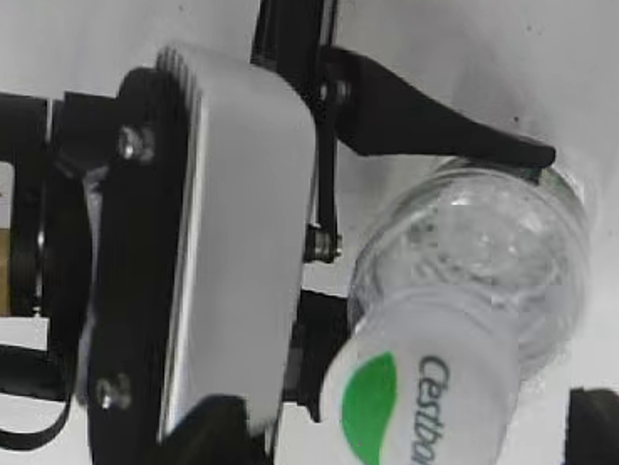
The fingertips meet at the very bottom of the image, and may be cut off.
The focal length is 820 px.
- find the forward offset of the cap at [415, 413] from the fingertips along the tool axis
Report lengths in millimetres. Tell me briefly.
- Close to 13 millimetres.
